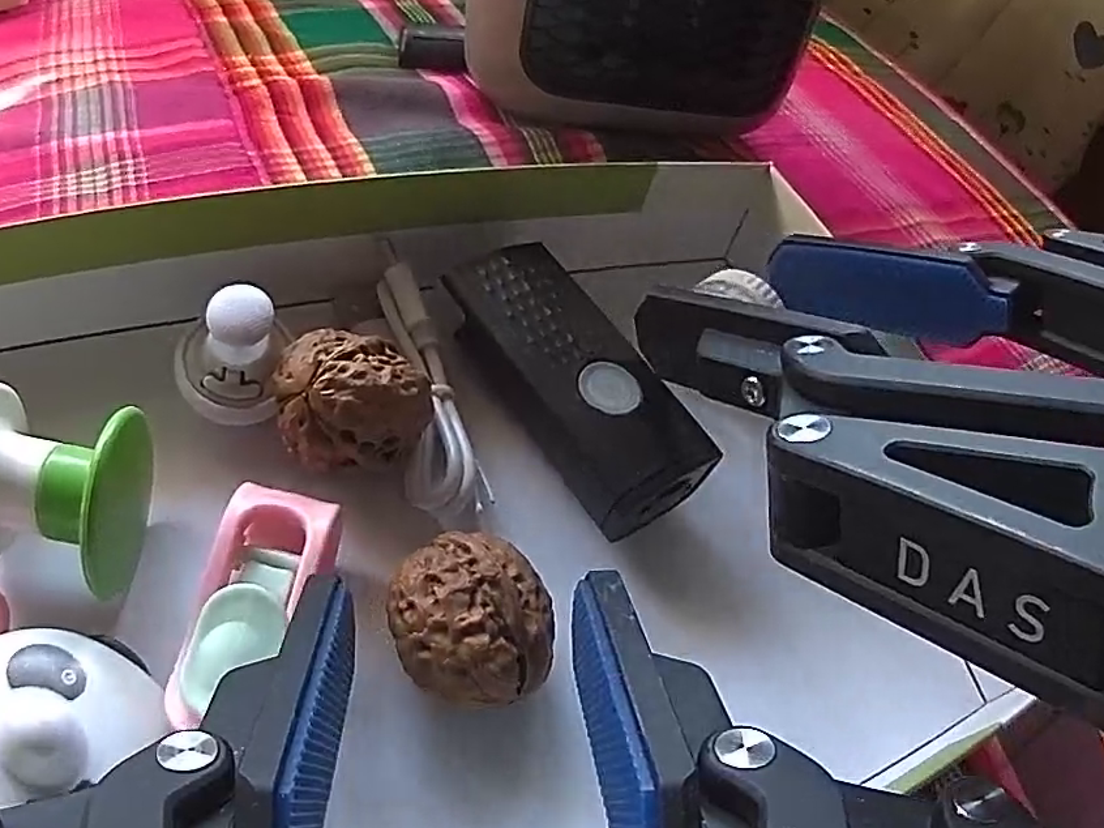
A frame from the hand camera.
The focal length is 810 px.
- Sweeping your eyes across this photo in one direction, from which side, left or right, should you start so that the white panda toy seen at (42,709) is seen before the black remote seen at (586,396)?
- Left.
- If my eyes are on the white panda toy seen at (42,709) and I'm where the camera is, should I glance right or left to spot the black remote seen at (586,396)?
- Right.
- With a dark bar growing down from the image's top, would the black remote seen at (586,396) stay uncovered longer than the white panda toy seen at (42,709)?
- No.
